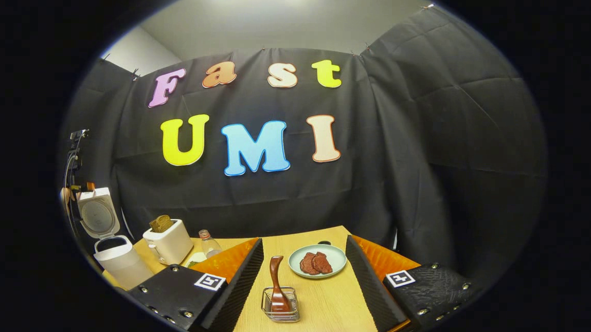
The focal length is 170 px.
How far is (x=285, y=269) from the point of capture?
0.461 metres

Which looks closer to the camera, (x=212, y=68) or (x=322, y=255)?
(x=322, y=255)

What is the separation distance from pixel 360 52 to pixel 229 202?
5.607ft

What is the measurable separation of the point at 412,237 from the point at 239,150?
3.335 ft

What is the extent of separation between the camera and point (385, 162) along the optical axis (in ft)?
2.572

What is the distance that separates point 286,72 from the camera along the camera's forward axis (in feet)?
3.063

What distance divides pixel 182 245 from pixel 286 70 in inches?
49.54

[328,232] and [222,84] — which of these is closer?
[328,232]

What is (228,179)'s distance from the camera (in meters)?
0.828

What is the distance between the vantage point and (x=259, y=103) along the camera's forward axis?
88.2 centimetres

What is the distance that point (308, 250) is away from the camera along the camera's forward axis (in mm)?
553

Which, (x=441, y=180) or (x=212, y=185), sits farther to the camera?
(x=212, y=185)

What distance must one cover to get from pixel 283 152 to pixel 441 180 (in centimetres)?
81.2

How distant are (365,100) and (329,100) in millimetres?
237

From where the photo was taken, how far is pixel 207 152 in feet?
2.677

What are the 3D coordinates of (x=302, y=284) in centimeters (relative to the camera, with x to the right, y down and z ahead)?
(1.6, 39.5, 37.0)

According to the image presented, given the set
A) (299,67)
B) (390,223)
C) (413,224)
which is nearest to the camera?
(413,224)

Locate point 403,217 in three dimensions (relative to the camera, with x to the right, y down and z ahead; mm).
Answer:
(518, 278, 640)

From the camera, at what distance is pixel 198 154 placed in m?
0.804

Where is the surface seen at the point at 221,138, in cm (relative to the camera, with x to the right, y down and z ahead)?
(-40.5, -17.2, 83.4)

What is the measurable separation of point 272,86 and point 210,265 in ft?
3.407

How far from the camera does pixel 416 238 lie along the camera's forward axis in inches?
22.05

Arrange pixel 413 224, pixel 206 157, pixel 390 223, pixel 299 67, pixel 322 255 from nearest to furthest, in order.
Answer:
pixel 322 255 → pixel 413 224 → pixel 390 223 → pixel 206 157 → pixel 299 67
